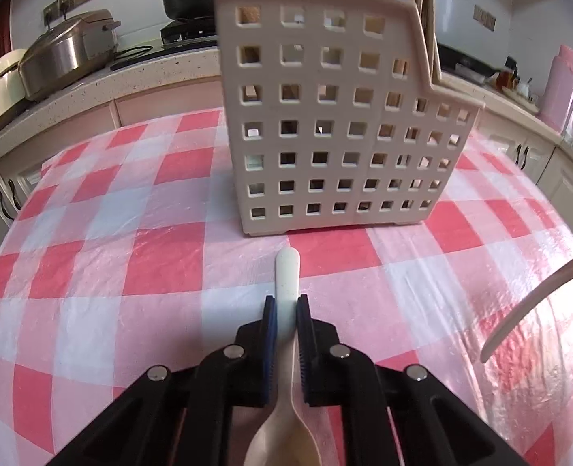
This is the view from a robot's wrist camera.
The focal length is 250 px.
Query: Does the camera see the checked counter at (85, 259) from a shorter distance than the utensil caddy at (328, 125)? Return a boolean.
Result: False
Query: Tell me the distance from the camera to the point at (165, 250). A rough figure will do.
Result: Looks like 16 cm.
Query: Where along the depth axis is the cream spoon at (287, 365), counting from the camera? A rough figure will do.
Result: The cream spoon at (287, 365) sits about 11 cm away.
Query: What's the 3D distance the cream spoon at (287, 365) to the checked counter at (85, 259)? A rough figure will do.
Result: It comes to 17 cm.
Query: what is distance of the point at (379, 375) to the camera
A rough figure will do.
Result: It's about 7 cm away.
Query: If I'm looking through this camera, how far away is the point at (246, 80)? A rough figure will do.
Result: It's 9 cm away.
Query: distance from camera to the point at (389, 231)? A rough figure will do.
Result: Looks like 17 cm.
